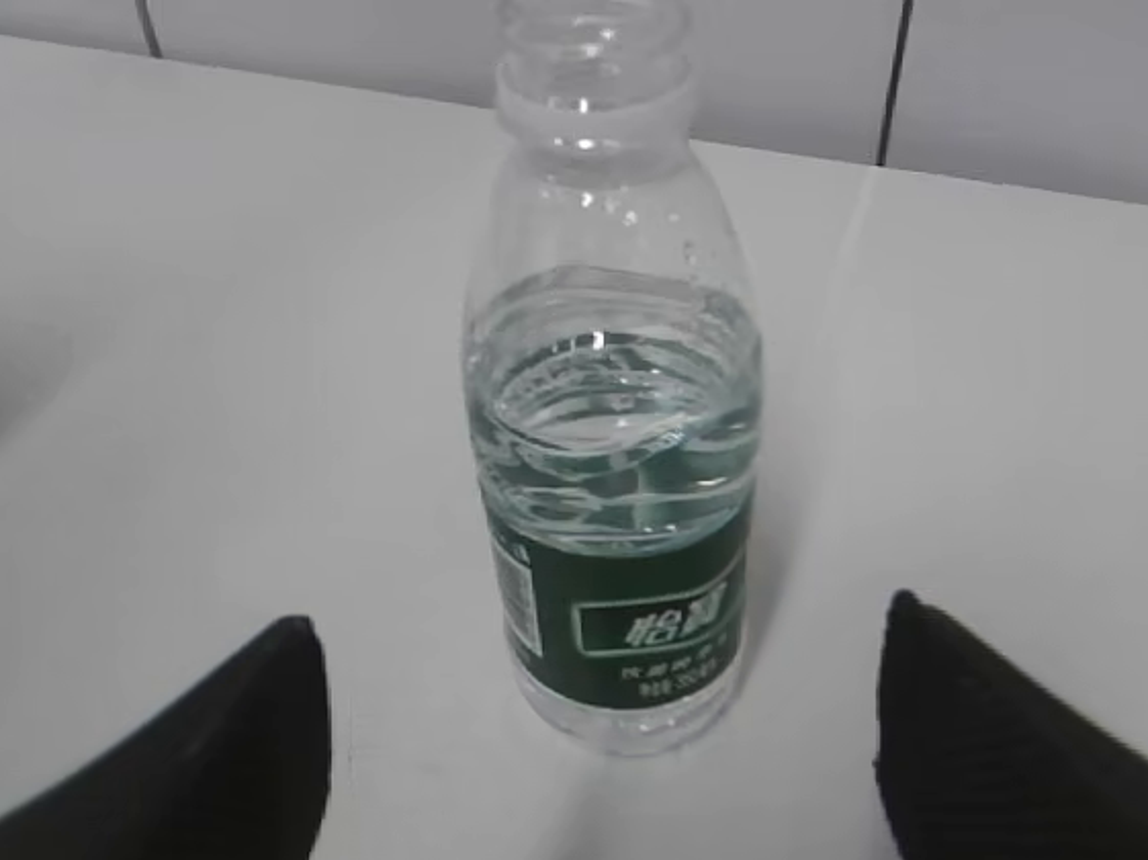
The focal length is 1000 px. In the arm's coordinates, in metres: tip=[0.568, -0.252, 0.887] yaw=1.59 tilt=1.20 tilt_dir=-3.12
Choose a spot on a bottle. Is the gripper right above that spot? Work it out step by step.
Bottle: at (612, 469)
Where the gripper would land: below the picture
Gap right in the picture ≈ 0.002 m
Gap up in the picture ≈ 0.060 m
Picture right, in the arm's axes = (cos(yaw), sin(yaw)) = (cos(1.59), sin(1.59)) = (-0.019, 1.000)
Picture up, in the arm's axes = (-sin(yaw), cos(yaw)) = (-1.000, -0.019)
Move = gap right × picture right + gap up × picture up = 0.002 × (-0.019, 1.000) + 0.060 × (-1.000, -0.019) = (-0.060, 0.001) m
New position = tip + move = (0.568, -0.252) + (-0.060, 0.001) = (0.508, -0.251) m
Length of the move = √((-0.060)² + 0.001²) = 0.060 m
Lined up (within 0.02 m)? 0.060 ≥ 0.02, so no
